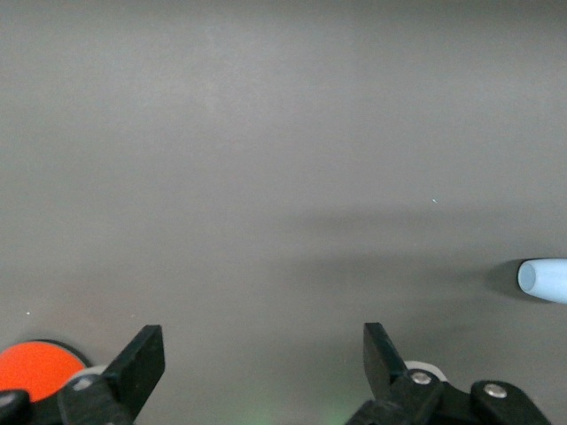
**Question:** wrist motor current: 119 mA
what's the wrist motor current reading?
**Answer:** 119 mA

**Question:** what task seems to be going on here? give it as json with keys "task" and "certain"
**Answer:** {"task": "unclear, maybe moving objects around on a gray surface", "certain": false}

**Question:** From this vantage point, how far off is the spot @ (x=545, y=280)?
**Answer:** Approx. 0.524 metres

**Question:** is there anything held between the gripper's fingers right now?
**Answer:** no, nothing that i can see

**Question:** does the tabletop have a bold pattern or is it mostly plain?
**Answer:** it's mostly plain gray, with some soft shadows and a few tiny specks.

